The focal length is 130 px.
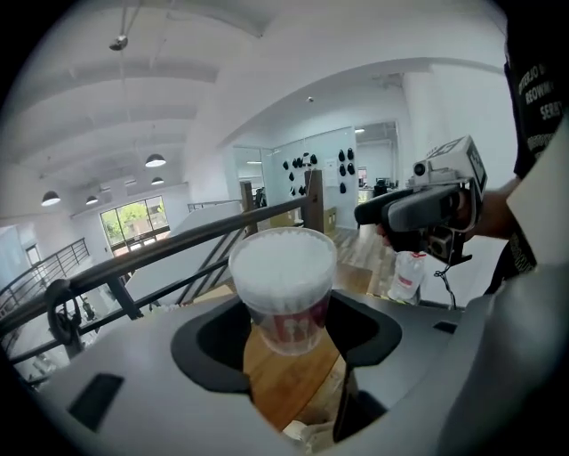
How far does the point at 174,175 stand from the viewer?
14.978ft

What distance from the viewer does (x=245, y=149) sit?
334.3 cm

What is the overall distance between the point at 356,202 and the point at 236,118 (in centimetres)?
288.2

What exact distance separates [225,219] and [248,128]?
1.91 meters

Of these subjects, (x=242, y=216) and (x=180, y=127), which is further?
(x=180, y=127)

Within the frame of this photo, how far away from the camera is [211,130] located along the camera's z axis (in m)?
2.29

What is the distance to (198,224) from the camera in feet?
5.96

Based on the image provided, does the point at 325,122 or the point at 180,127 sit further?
the point at 180,127

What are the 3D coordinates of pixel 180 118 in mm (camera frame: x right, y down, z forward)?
(-2819, -2909, 2445)

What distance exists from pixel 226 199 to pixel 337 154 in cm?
285.4

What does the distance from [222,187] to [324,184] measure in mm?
2512

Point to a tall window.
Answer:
[133, 223]

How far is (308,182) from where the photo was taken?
1362mm

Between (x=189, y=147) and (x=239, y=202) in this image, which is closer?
(x=239, y=202)

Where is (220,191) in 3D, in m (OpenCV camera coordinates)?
(-1.626, -0.919, 3.147)

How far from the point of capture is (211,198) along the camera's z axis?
3.75 metres

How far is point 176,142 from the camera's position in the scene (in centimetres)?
336.6

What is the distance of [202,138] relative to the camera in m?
2.67
